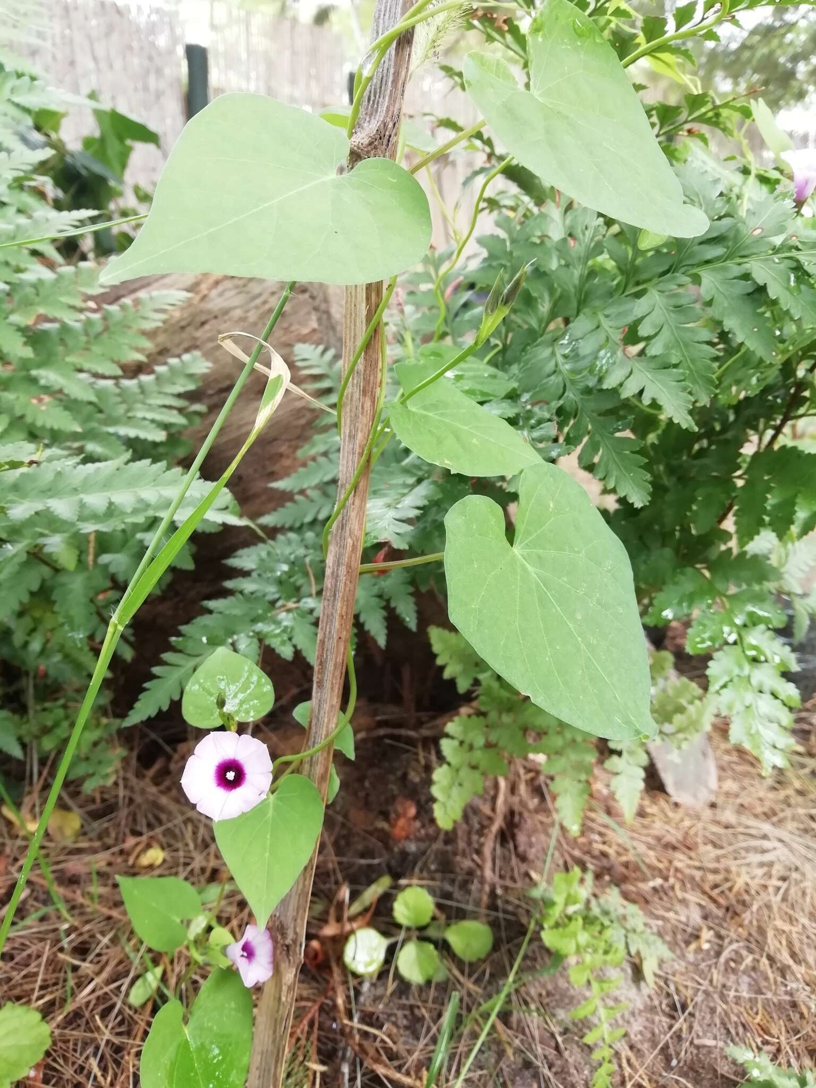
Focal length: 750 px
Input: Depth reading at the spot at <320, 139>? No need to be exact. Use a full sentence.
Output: The z-distance from the camera to the spot at <320, 139> is 15 cm.
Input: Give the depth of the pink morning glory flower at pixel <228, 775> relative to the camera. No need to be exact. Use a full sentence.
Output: The pink morning glory flower at pixel <228, 775> is at a depth of 18 cm.
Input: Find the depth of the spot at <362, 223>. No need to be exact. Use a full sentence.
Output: The z-distance from the camera to the spot at <362, 223> is 14 cm.
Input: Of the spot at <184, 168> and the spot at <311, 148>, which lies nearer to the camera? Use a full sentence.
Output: Comparing the spot at <184, 168> with the spot at <311, 148>, the nearer to the camera is the spot at <184, 168>.
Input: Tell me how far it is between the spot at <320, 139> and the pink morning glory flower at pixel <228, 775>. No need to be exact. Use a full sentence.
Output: The direct distance between the spot at <320, 139> and the pink morning glory flower at pixel <228, 775> works out to 14 cm.
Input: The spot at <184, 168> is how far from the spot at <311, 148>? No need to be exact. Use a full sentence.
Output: The direct distance between the spot at <311, 148> and the spot at <184, 168> works out to 3 cm.
